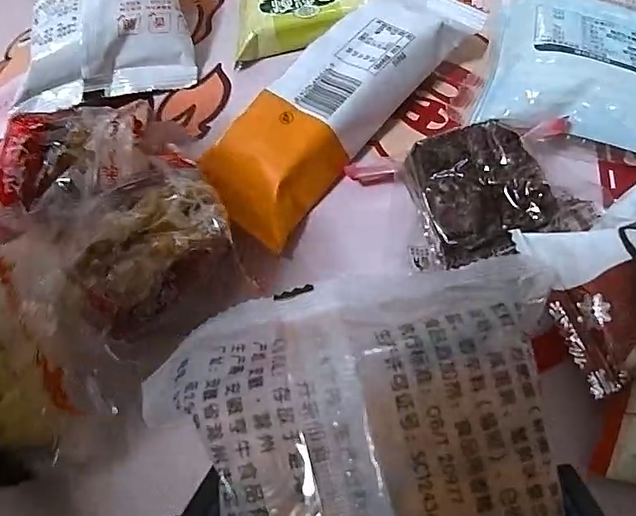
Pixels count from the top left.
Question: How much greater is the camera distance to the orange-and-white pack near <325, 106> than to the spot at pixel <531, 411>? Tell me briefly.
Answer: Estimated 2.8 inches.

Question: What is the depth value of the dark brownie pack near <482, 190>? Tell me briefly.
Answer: 5.6 inches, roughly.

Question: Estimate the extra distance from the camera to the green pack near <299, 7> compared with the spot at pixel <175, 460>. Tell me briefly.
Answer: 2.7 inches farther.

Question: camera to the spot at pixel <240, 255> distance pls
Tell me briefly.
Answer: About 6.4 inches.

